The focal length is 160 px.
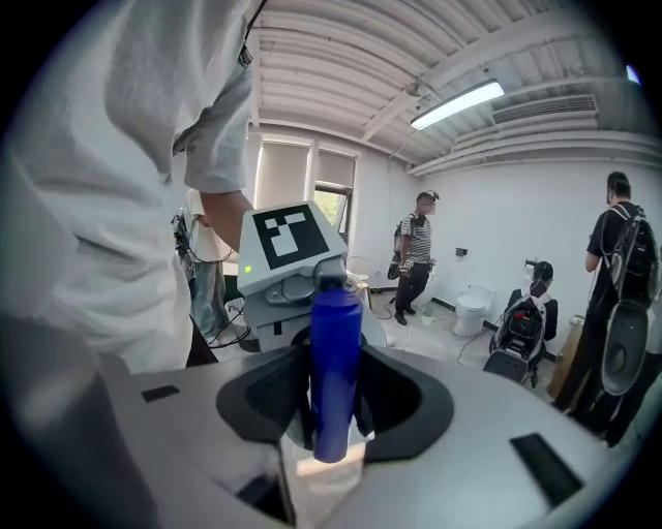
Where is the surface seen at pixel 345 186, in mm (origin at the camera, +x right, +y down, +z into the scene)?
(182, -1476, 2633)

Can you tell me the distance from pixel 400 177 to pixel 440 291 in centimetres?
235.4

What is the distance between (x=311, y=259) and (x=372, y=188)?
117.54 inches

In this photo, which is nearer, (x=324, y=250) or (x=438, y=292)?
(x=324, y=250)

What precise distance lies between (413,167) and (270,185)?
272.9cm

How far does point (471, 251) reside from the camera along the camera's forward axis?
2050mm

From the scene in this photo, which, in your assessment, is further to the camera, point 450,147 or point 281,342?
point 450,147

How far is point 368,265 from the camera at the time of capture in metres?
2.90

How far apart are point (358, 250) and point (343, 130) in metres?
2.03

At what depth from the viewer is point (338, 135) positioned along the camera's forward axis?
2.06 m

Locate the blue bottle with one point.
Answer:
(337,361)

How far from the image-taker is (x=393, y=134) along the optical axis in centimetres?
206.4

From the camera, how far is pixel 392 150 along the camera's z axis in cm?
234.7

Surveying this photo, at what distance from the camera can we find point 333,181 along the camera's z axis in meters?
2.53

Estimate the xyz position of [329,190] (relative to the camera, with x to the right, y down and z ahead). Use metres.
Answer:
(-0.117, -1.401, 2.653)

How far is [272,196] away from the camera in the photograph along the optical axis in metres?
2.26

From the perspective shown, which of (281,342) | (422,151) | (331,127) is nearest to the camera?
(281,342)

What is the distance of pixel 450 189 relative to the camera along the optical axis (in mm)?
2288
